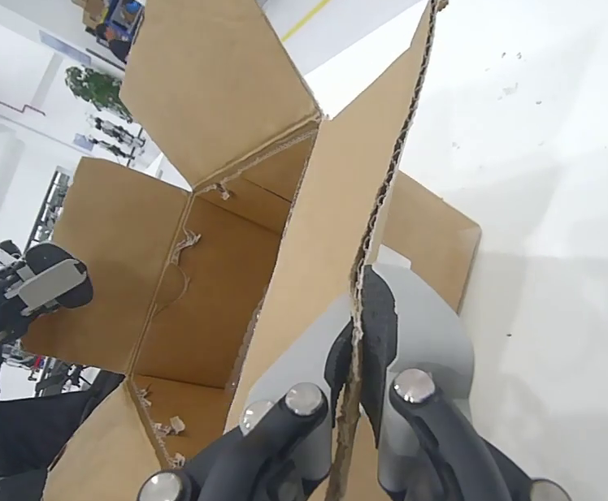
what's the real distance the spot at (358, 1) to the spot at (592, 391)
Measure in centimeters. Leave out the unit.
275.0
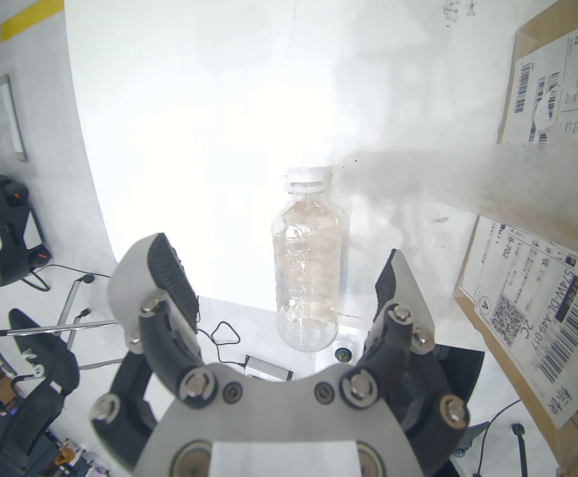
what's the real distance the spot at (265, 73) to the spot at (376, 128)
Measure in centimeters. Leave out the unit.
11.2
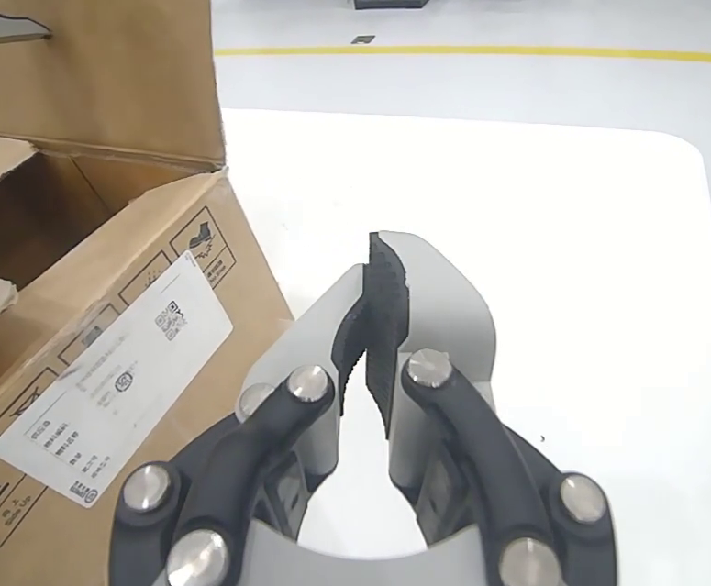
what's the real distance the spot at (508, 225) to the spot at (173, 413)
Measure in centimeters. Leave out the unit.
32.3
